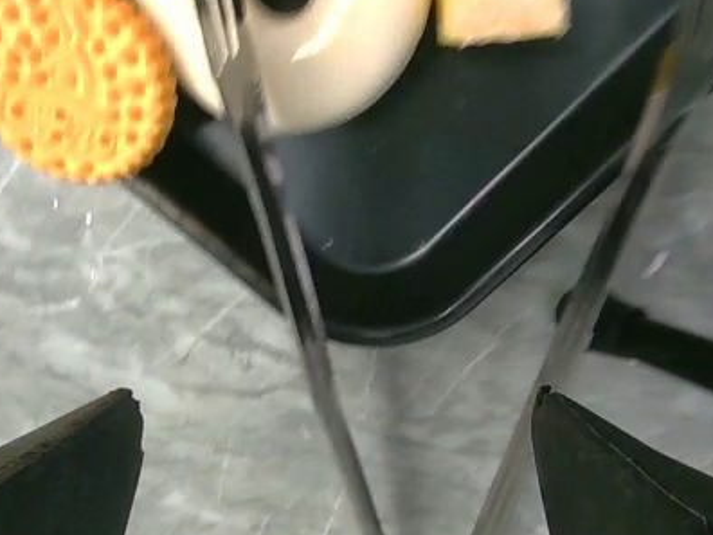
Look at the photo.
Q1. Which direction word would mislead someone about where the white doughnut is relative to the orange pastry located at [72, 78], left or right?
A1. left

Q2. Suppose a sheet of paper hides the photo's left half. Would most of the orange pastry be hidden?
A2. yes

